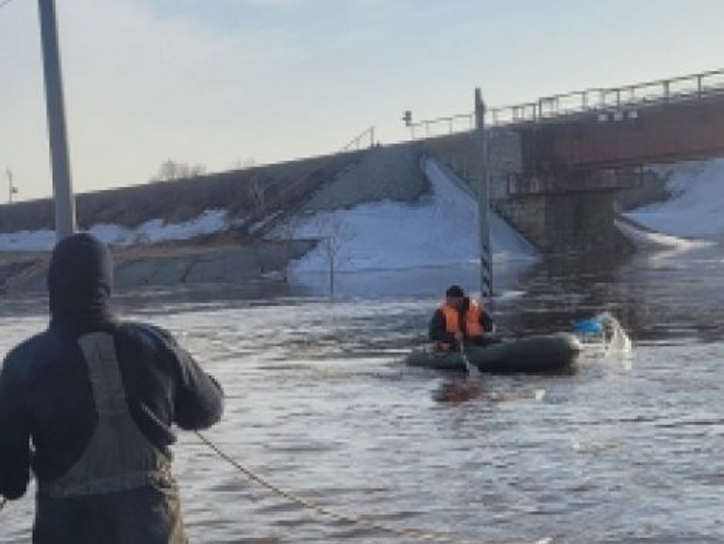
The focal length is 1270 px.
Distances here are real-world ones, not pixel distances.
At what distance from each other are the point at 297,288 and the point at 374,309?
797 inches

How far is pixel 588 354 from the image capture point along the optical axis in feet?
72.9

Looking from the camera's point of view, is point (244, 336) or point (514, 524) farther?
point (244, 336)

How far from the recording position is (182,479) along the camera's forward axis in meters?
12.6

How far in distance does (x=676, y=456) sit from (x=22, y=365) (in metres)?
8.70

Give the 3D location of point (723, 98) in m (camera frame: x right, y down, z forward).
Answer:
(16.13, -7.67, 58.85)

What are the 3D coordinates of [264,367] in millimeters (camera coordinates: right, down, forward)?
(-1926, 1881, 24813)

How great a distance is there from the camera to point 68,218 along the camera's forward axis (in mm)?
14603

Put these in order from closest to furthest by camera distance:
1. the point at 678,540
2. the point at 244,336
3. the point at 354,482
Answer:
the point at 678,540
the point at 354,482
the point at 244,336

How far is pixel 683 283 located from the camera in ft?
153

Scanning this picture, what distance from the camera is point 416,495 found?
11152 millimetres

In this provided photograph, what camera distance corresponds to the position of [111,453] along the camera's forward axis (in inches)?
187

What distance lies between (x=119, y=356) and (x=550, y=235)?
67738 millimetres

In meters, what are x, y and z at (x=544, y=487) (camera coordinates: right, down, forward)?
(1.60, 1.90, 11.13)

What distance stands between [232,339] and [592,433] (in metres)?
20.0

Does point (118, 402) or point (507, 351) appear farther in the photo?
point (507, 351)

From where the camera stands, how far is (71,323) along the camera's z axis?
4913 millimetres

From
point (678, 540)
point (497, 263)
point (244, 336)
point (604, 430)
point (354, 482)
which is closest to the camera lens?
point (678, 540)

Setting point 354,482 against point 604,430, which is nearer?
point 354,482

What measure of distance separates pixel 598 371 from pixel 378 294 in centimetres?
3031

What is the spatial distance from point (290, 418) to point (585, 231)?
57.4 metres

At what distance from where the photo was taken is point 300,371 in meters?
23.4

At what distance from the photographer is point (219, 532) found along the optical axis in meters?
10.1
